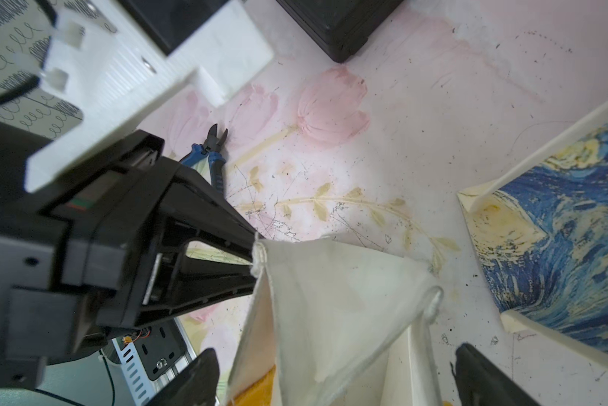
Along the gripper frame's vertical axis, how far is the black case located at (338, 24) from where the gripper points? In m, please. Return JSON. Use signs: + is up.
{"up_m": 0.148}
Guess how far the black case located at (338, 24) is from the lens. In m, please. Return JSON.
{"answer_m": 0.297}
